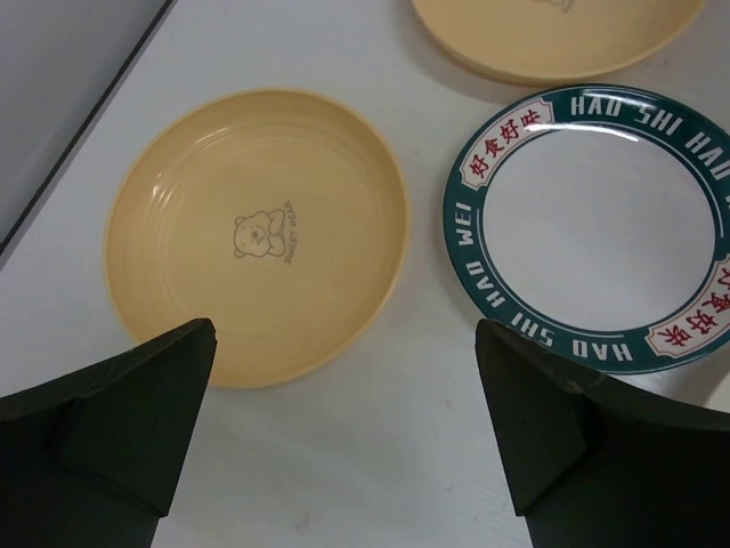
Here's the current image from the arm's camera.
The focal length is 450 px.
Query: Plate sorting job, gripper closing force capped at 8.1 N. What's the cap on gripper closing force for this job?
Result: The closing force is capped at 8.1 N.
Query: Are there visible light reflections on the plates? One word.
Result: Yes
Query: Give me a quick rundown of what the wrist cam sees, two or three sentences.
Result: A few plates sit on a pale flat surface, including one with a cartoon bear printed in the middle and one with lettering around its rim. Another plate is cut off at the top edge. Two dark gripper fingers come in from the lower left and lower right.
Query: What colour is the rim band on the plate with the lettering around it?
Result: The rim band is dark teal green.
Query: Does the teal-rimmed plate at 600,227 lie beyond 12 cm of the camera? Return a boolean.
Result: true
